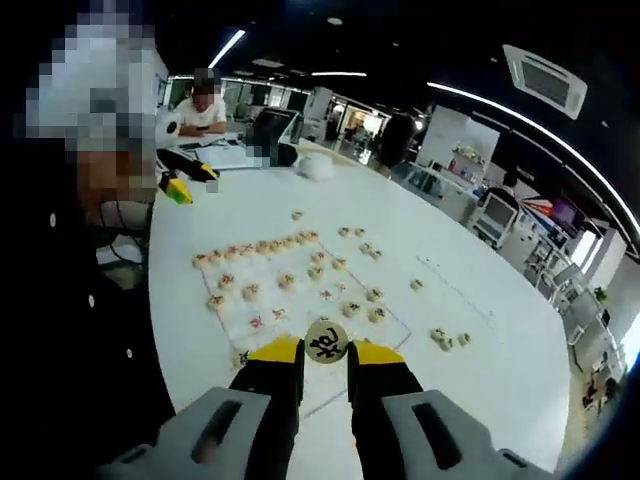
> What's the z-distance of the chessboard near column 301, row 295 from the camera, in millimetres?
Close to 318 millimetres.
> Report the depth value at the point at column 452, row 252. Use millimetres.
601 millimetres or so.
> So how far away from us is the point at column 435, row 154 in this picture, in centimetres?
I'd say 413.8 centimetres.
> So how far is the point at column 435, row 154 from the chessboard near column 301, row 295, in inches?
About 199.8 inches apart.
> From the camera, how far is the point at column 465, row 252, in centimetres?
Close to 63.6 centimetres.
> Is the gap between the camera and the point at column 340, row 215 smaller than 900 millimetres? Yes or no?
Yes
